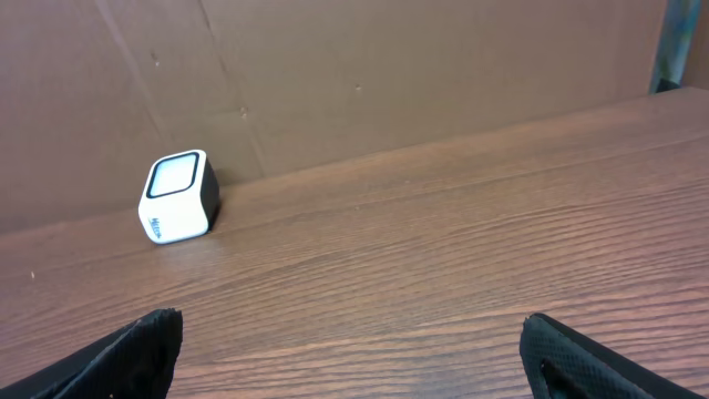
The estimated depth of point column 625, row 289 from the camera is 28.7 centimeters.
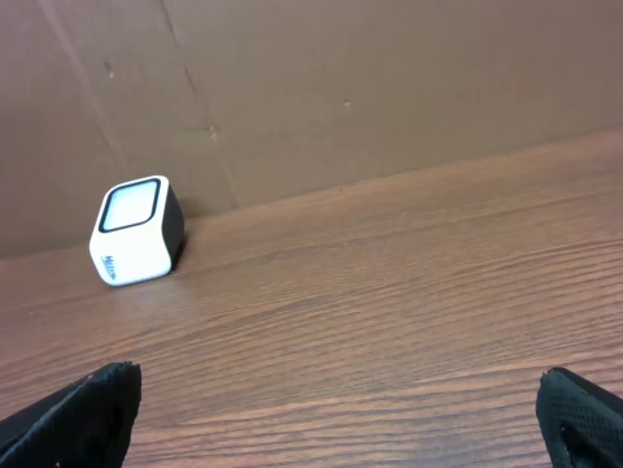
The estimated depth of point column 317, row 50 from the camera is 54.9 centimeters.
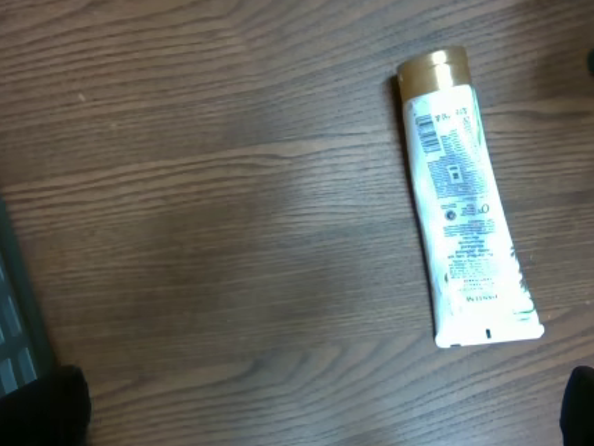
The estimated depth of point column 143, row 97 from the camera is 34.0 centimeters.
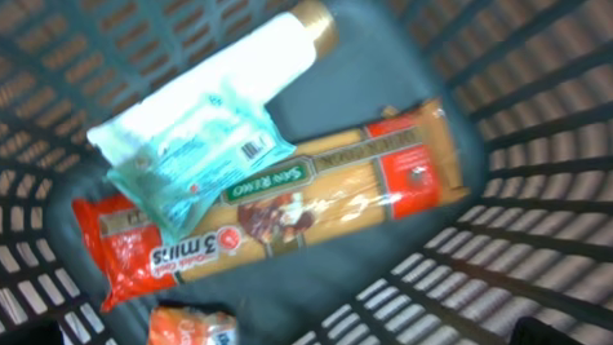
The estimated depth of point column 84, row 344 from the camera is 30.0 centimeters.
